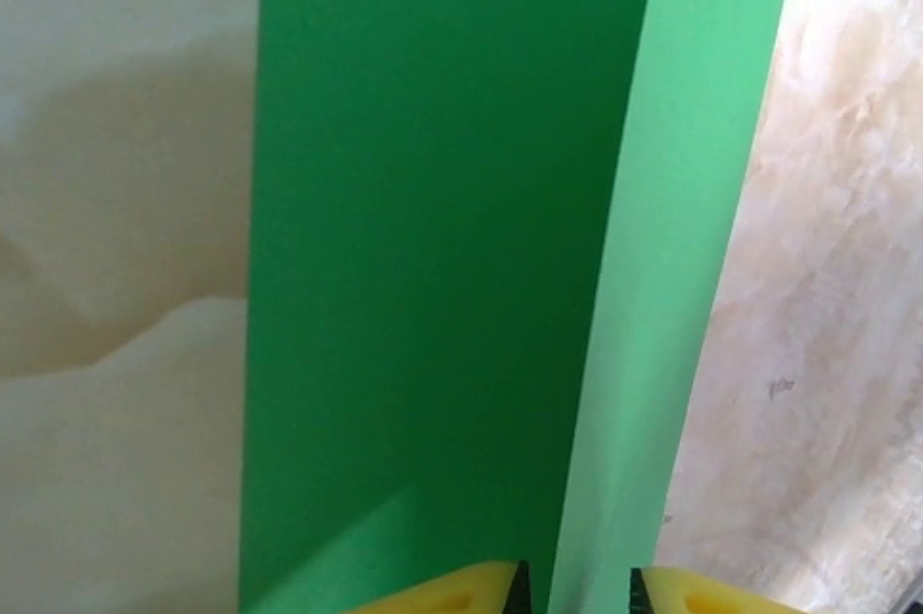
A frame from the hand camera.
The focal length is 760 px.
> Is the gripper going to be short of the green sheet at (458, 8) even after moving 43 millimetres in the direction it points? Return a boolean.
false
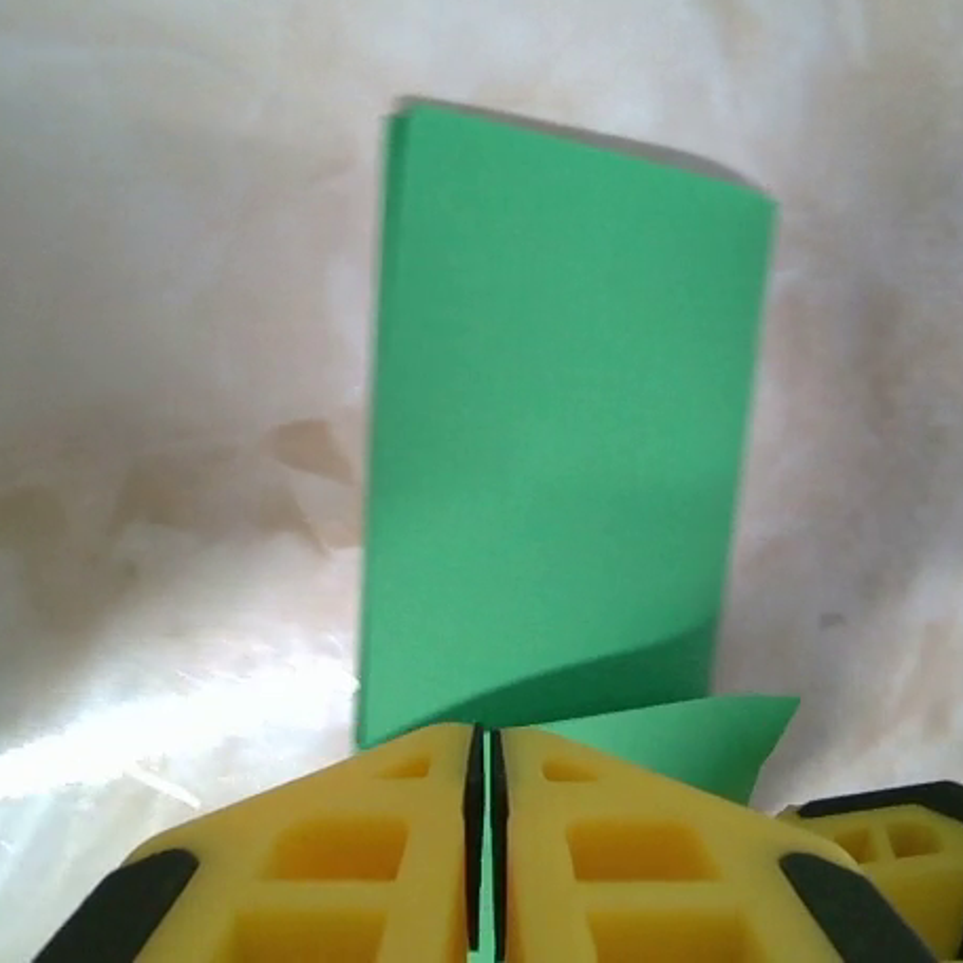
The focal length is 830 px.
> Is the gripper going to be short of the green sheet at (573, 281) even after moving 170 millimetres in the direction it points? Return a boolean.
false
